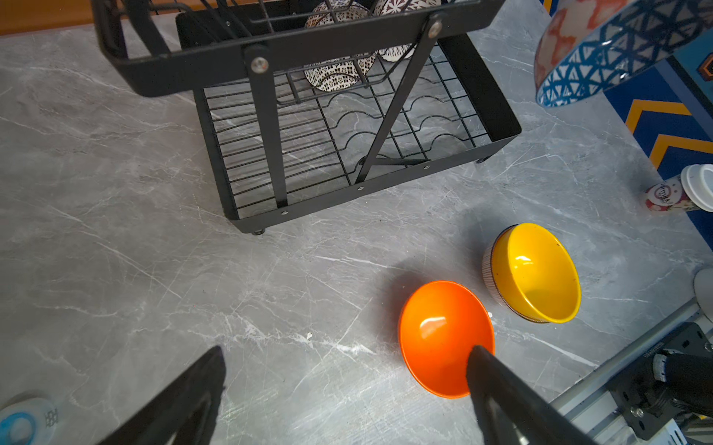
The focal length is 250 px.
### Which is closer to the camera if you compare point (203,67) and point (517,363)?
point (203,67)

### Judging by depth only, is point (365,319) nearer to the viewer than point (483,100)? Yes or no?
yes

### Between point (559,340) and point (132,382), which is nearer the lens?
point (132,382)

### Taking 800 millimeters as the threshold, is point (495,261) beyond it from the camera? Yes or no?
no

